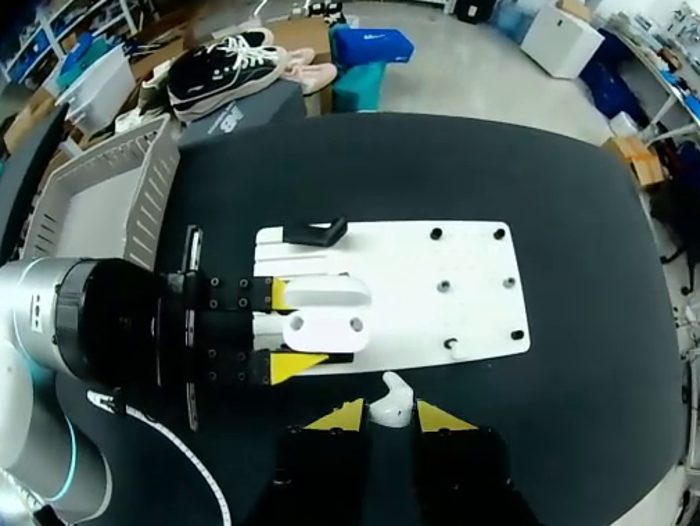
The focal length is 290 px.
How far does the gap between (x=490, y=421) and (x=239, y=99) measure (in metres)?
0.776

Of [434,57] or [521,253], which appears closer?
[521,253]

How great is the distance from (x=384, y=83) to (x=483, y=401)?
1.734 meters

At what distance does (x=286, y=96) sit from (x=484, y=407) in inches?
27.72

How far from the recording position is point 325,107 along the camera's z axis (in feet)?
3.526

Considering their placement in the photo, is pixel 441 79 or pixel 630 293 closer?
pixel 630 293

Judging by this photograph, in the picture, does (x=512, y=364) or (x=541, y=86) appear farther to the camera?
(x=541, y=86)

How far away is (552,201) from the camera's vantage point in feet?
1.133

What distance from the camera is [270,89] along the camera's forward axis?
23.54 inches

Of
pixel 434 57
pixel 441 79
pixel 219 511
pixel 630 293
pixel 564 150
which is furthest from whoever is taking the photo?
pixel 434 57

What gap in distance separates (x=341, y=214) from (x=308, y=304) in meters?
0.192

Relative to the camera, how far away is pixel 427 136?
1.246 feet

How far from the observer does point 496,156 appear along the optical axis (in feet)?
1.216

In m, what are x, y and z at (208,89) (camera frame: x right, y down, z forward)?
(-0.325, -0.386, 0.512)

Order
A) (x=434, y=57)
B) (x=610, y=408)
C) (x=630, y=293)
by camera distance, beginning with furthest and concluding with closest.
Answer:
(x=434, y=57) > (x=630, y=293) > (x=610, y=408)

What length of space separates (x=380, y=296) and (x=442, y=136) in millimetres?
255

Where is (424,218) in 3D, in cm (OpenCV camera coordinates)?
(8.7, -5.3, 33.4)

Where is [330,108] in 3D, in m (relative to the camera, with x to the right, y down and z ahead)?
(-0.100, -0.650, 1.115)

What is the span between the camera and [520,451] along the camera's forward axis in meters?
0.239

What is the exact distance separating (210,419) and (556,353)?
0.411m

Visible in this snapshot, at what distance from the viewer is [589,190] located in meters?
0.357

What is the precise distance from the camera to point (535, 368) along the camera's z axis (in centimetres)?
27.0

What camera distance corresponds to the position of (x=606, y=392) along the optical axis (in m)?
0.252
